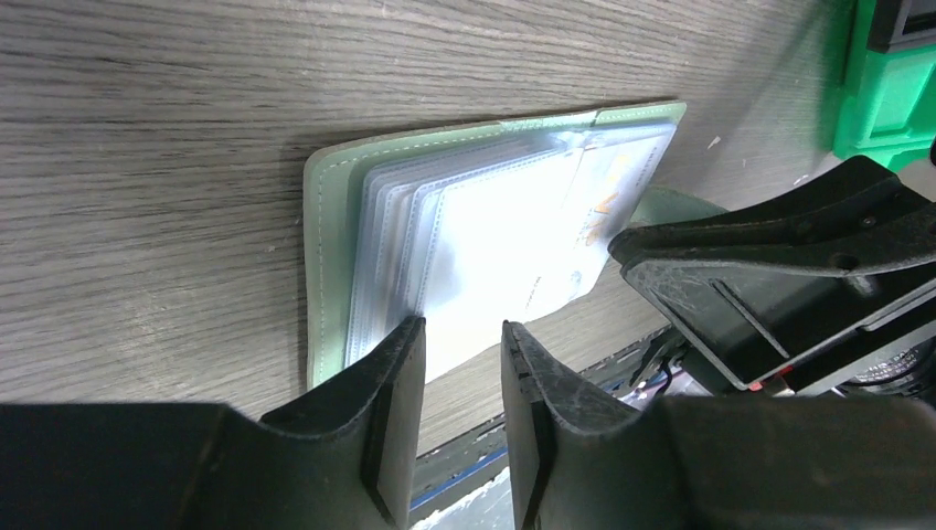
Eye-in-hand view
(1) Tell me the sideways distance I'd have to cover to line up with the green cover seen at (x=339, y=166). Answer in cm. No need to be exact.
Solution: left 3 centimeters
